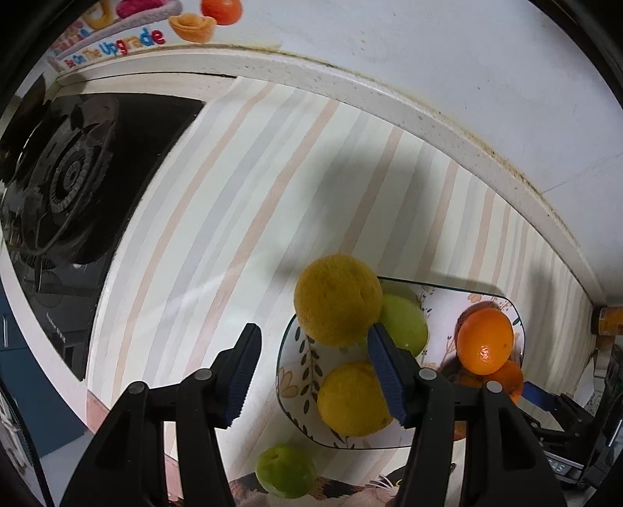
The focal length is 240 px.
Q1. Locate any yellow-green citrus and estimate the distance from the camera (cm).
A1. (338, 298), 12.5 cm

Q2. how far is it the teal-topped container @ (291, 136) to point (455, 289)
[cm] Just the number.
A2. Teal-topped container not visible

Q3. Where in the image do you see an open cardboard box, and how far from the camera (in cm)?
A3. No open cardboard box in view

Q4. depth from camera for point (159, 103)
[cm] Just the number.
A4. 21.9

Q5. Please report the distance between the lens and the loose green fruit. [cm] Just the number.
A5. 14.2

